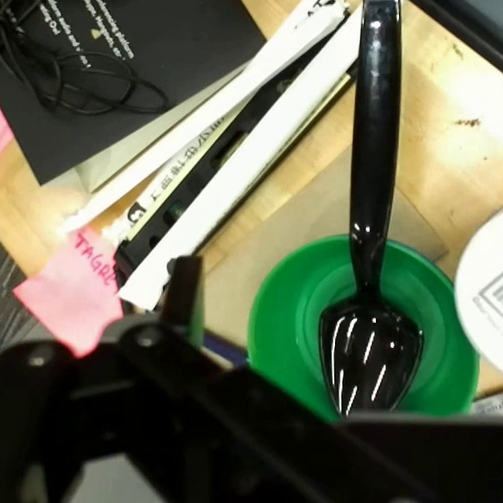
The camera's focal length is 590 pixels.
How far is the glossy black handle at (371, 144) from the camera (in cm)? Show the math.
Actual size ≈ 2.0 cm
Opposite edges: (353, 143), (397, 146)
Apparent size = √((397 - 353)² + (146 - 143)²) = 44 px
Depth = focal length · actual size / apparent size = 590 · 2.0 / 44 = 26.8 cm
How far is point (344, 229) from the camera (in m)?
0.357
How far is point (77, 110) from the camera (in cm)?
37.3
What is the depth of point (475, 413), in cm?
32.8
